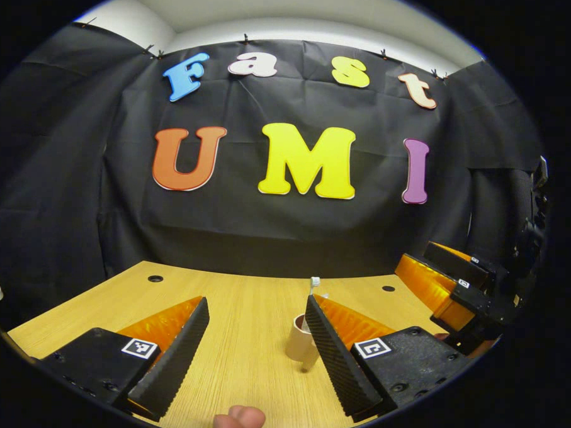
Distance of the cup @ (297, 343) relative to point (92, 247)?
approx. 830mm
The cup @ (297, 343) vs point (120, 135): is the first one farther from the camera? Write 1 for yes and 0 for no.
0
I want to know how far point (267, 306) is from the camera.
approx. 525mm
